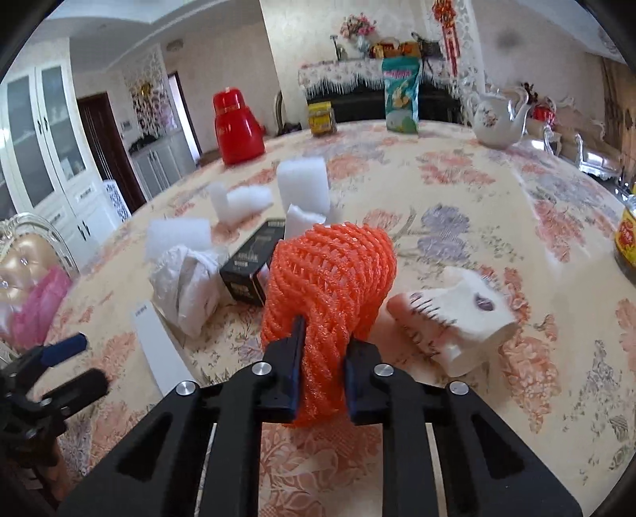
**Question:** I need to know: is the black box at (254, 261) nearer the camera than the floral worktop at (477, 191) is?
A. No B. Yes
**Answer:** B

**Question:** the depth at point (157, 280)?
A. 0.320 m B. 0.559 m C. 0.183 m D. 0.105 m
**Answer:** C

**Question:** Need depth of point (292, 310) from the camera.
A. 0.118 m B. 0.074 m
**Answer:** A

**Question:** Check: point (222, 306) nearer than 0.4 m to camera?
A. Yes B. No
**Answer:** A

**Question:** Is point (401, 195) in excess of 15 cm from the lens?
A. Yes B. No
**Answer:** A

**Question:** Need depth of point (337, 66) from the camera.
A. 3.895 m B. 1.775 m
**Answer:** B

